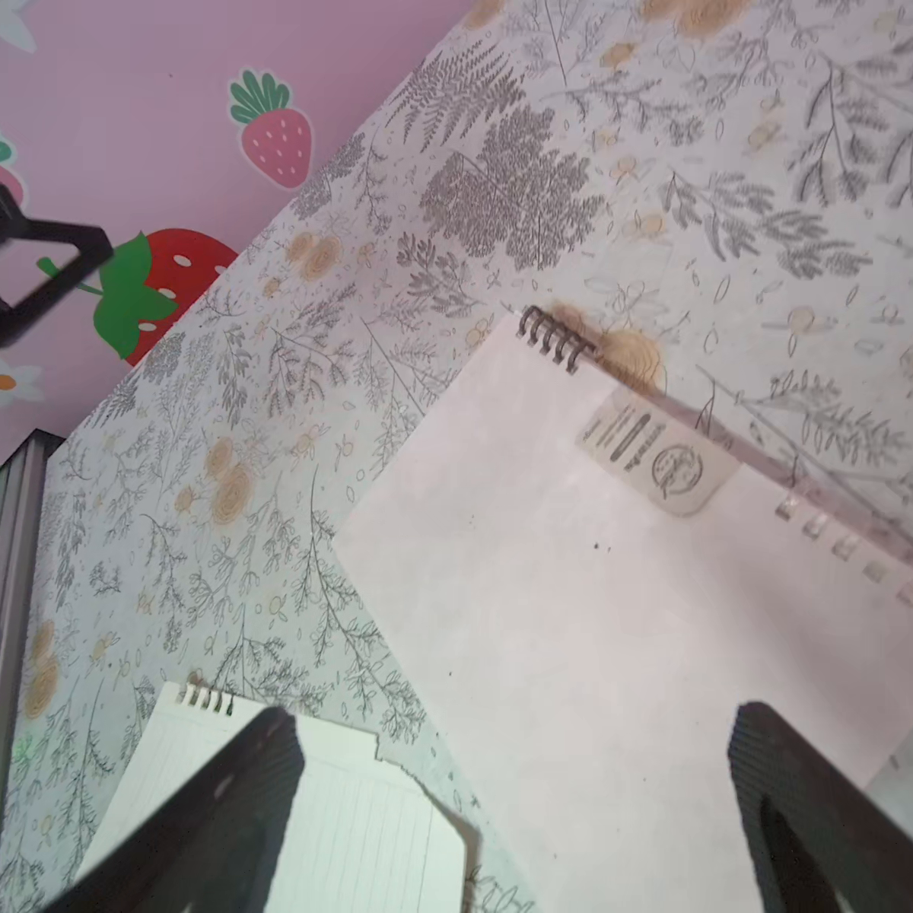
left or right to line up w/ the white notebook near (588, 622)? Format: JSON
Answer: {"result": "right"}
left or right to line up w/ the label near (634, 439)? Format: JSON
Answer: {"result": "right"}
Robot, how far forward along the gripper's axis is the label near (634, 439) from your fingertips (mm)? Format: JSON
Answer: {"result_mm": 134}
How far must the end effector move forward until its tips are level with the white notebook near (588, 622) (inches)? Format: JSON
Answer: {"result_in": 3.4}
